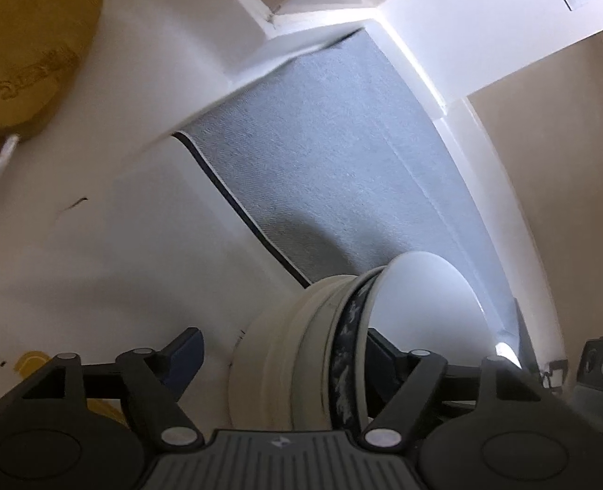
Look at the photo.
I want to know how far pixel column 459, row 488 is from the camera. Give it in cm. 4.5 centimeters
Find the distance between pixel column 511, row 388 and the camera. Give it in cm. 7.7 centimeters
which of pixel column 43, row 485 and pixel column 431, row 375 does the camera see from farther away pixel column 431, row 375
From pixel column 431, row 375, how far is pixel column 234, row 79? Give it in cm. 28.6 centimeters
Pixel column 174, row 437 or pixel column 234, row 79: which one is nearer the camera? pixel column 174, row 437
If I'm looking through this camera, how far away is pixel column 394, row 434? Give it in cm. 6.3 centimeters
